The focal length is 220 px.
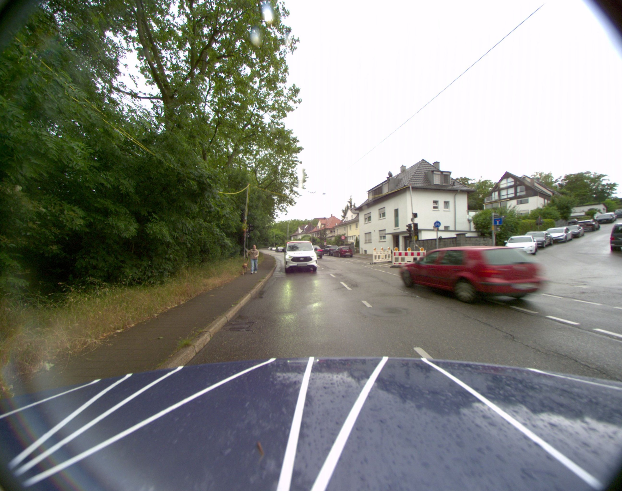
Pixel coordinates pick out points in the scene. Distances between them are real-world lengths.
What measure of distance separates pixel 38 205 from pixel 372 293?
26.6ft

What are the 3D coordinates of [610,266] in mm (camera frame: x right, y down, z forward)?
(15264, 940, 11182)

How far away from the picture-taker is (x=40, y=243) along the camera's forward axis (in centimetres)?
348

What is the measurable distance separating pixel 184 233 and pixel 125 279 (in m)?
1.84

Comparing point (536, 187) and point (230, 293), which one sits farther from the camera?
point (536, 187)

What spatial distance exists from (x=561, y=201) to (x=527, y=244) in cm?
2963

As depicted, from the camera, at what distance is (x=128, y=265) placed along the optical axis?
20.7 feet

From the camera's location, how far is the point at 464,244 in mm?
14137

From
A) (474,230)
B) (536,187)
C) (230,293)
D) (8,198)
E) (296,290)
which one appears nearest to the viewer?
(8,198)

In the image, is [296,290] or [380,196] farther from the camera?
[380,196]

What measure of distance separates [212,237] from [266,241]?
18.0 m

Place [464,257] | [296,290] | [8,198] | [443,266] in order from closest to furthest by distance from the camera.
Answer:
[8,198]
[464,257]
[443,266]
[296,290]

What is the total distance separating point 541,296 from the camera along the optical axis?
12.9ft

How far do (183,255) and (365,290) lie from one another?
7.63 m

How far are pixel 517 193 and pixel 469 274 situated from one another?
63.1 meters

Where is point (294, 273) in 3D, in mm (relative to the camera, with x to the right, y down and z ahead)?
(-1095, 1562, 13386)

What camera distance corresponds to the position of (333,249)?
3313cm

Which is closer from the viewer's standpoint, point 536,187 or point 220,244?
point 220,244

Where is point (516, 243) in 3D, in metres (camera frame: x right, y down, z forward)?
(16.84, -0.37, 17.98)

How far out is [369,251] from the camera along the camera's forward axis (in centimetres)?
3268

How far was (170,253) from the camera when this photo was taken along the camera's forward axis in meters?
7.34

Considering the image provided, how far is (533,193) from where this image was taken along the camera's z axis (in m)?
47.5

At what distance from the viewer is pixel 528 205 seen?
4821cm
